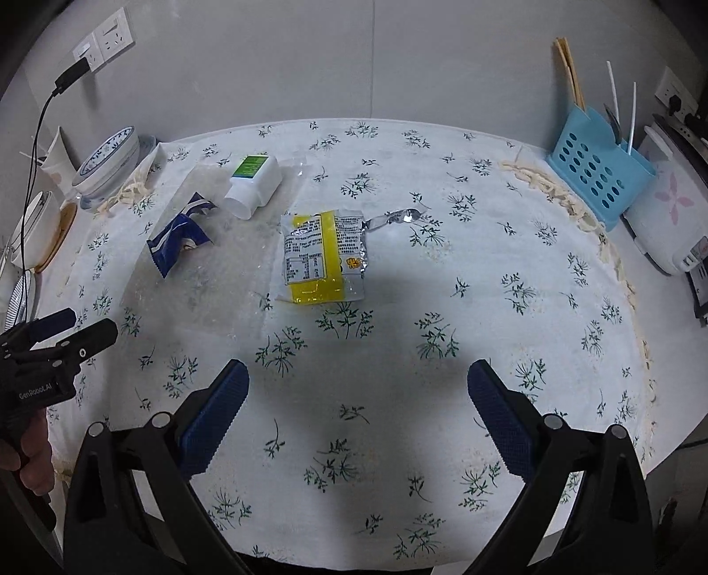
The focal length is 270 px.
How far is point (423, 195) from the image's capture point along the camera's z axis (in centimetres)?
29.3

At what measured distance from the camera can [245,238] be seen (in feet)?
0.866

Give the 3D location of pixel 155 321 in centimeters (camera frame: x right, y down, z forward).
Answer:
(-21.2, 3.5, 22.1)

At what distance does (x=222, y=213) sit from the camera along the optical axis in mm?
282

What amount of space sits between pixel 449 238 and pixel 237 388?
0.778 ft

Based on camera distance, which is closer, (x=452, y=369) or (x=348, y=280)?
(x=452, y=369)

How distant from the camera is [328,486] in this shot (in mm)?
165

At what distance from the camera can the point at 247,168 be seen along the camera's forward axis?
0.822 feet

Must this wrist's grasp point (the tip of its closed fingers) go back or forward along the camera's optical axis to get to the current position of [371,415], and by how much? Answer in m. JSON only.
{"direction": "forward", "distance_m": 0.062}

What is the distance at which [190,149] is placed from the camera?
1.173 feet

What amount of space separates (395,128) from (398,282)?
0.261 meters

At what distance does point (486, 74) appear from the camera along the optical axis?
0.897ft

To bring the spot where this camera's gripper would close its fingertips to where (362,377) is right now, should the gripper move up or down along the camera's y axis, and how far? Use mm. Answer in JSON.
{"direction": "down", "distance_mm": 33}

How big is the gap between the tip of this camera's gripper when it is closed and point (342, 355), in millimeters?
86

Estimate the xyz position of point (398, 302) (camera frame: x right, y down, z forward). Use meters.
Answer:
(0.032, 0.012, 0.233)

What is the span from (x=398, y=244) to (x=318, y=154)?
17.6cm

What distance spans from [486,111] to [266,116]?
35.5cm

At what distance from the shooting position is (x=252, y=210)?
0.255 m

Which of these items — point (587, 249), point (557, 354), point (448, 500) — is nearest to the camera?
point (448, 500)

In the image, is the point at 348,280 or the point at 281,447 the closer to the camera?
the point at 281,447

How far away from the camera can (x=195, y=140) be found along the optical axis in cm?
36.7

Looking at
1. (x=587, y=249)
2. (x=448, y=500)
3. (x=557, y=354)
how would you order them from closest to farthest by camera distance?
(x=448, y=500), (x=557, y=354), (x=587, y=249)

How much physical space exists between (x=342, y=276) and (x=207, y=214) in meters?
0.194

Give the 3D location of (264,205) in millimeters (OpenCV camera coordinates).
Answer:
(-105, -90, 274)

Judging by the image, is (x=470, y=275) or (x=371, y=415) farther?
(x=470, y=275)

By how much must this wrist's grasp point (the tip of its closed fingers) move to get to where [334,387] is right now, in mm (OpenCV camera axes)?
(-21, 40, 71)

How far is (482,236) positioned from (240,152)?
346 mm
